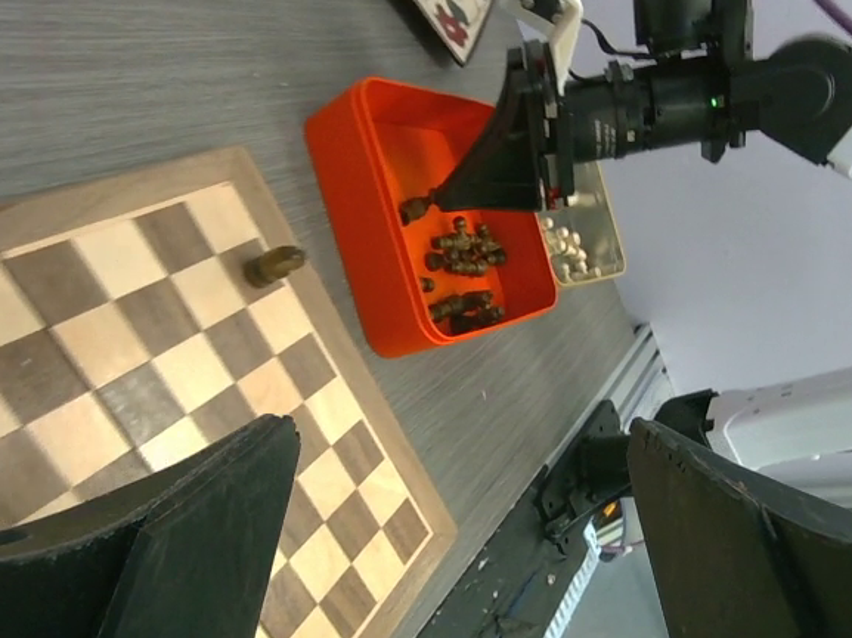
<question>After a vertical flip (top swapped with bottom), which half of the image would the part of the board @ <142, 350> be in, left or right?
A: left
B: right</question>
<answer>A</answer>
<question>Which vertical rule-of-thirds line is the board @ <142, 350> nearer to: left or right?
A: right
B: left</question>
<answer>B</answer>
